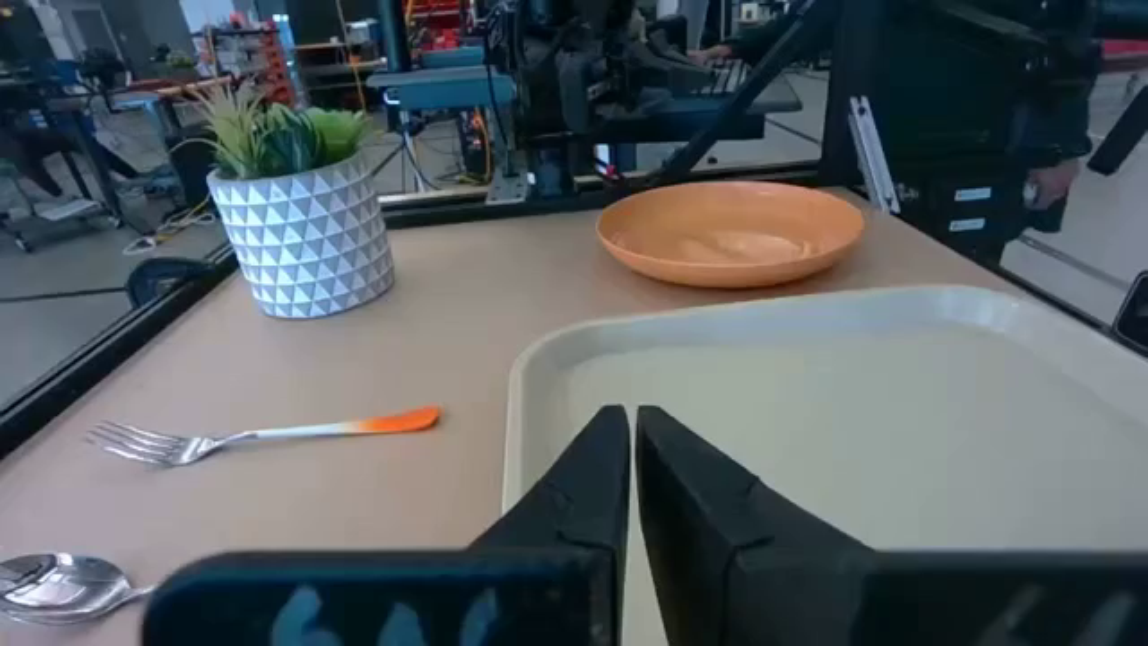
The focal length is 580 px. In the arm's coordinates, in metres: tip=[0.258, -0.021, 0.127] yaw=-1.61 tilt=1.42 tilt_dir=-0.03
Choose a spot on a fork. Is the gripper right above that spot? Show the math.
Fork: at (140, 445)
Where the gripper would land: below the picture
Gap right in the picture ≈ -0.292 m
Gap up in the picture ≈ 0.188 m
Picture right, in the arm's axes = (cos(yaw), sin(yaw)) = (cos(-1.61), sin(-1.61)) = (-0.039, -0.999)
Picture up, in the arm's axes = (-sin(yaw), cos(yaw)) = (0.999, -0.039)
Move = gap right * picture right + gap up * picture up = -0.292 * (-0.039, -0.999) + 0.188 * (0.999, -0.039) = (0.199, 0.284) m
Goal = tip + move = (0.258, -0.021) + (0.199, 0.284) = (0.457, 0.263) m
Length of the move = sqrt(0.199^2 + 0.284^2) = 0.347 m
Lined up (within 0.02 m)? 0.347 >= 0.02, so no
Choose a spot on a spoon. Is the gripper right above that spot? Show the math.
Spoon: at (61, 589)
Where the gripper would land: below the picture
Gap right in the picture ≈ -0.248 m
Gap up in the picture ≈ 0.079 m
Picture right, in the arm's axes = (cos(yaw), sin(yaw)) = (cos(-1.61), sin(-1.61)) = (-0.039, -0.999)
Picture up, in the arm's axes = (-sin(yaw), cos(yaw)) = (0.999, -0.039)
Move = gap right * picture right + gap up * picture up = -0.248 * (-0.039, -0.999) + 0.079 * (0.999, -0.039) = (0.089, 0.245) m
Goal = tip + move = (0.258, -0.021) + (0.089, 0.245) = (0.347, 0.224) m
Length of the move = sqrt(0.089^2 + 0.245^2) = 0.261 m
Lined up (within 0.02 m)? 0.261 >= 0.02, so no
